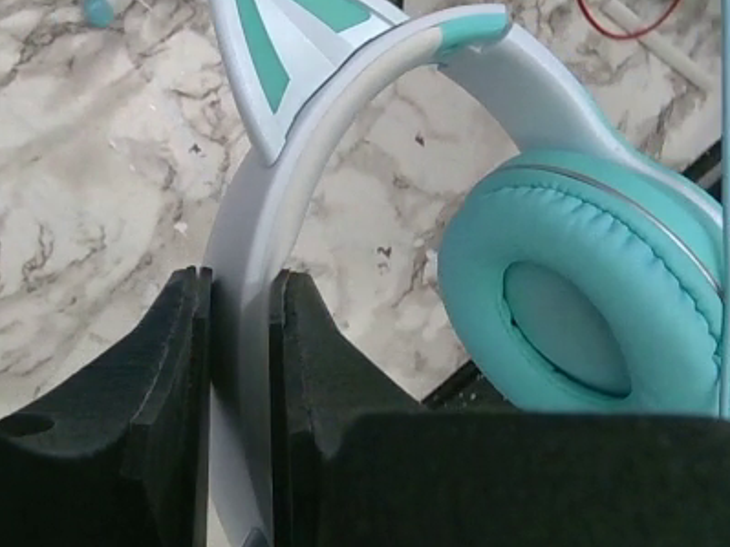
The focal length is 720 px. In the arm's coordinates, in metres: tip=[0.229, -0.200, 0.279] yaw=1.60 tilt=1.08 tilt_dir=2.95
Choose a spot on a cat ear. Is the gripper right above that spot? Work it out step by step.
Cat ear: at (293, 15)
Going straight down, the gripper lands at: (248, 288)
Error right in the picture: about 0.008 m
Error up in the picture: about 0.059 m
Picture right, in the arm's axes = (cos(yaw), sin(yaw)) = (cos(1.60), sin(1.60)) = (-0.029, 1.000)
Picture up, in the arm's axes = (-sin(yaw), cos(yaw)) = (-1.000, -0.029)
Move = error right * picture right + error up * picture up = 0.008 * (-0.029, 1.000) + 0.059 * (-1.000, -0.029) = (-0.059, 0.006) m
New position = tip + move = (0.229, -0.200) + (-0.059, 0.006) = (0.170, -0.194) m
Distance to move = sqrt((-0.059)^2 + 0.006^2) = 0.059 m
Lined up (within 0.02 m)? 0.059 >= 0.02, so no
